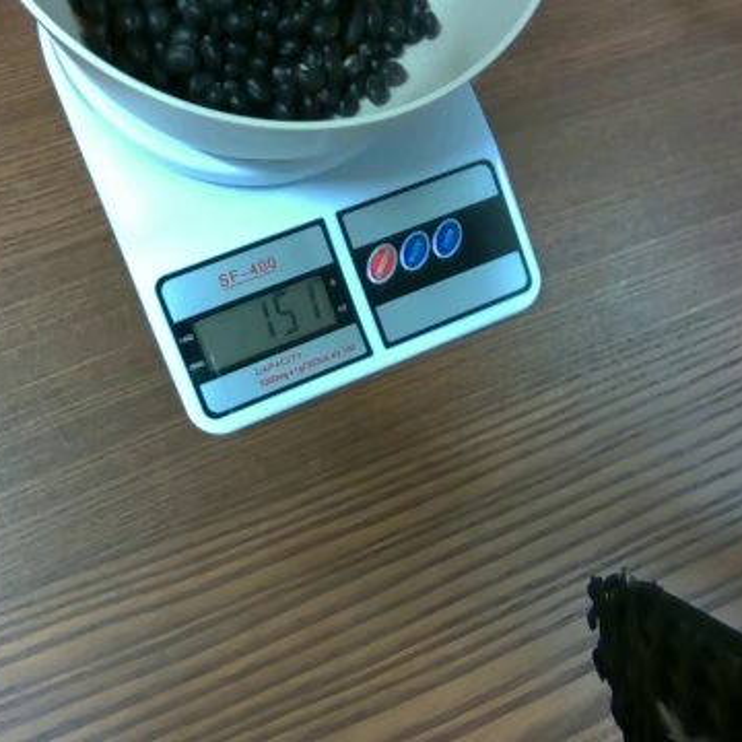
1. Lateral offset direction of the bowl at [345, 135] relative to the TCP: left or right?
right
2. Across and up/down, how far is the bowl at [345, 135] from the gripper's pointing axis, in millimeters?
right: 12 / up: 50
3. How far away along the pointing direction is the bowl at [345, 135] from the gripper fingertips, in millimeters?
123
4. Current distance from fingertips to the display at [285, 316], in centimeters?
16.6
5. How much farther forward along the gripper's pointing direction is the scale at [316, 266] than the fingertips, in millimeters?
174
